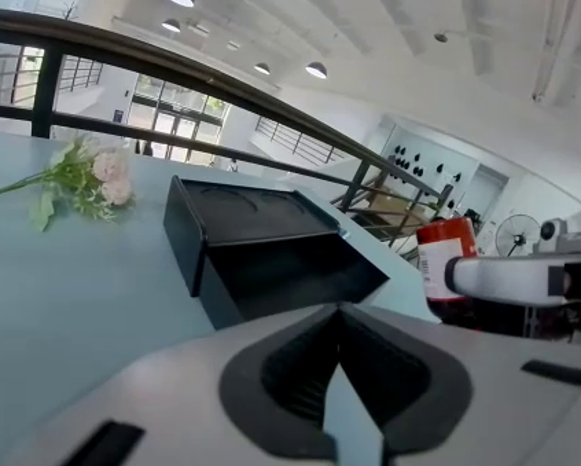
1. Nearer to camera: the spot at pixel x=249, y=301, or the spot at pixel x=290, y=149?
the spot at pixel x=249, y=301
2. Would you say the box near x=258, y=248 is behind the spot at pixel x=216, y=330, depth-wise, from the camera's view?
yes
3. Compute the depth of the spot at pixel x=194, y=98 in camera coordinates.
4.6 meters
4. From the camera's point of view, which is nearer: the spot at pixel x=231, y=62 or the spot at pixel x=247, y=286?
the spot at pixel x=247, y=286
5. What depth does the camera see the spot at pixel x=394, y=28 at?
2.4 meters
